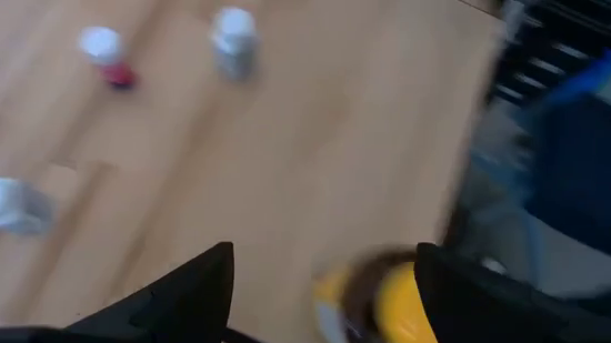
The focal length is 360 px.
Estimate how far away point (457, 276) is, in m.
0.08
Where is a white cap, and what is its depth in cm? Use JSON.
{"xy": [101, 43], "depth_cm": 39.8}
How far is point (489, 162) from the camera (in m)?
1.19
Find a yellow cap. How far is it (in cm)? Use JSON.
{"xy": [402, 322], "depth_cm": 16.5}
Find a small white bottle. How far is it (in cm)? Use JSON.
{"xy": [8, 207], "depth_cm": 34.6}
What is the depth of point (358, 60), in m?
0.36
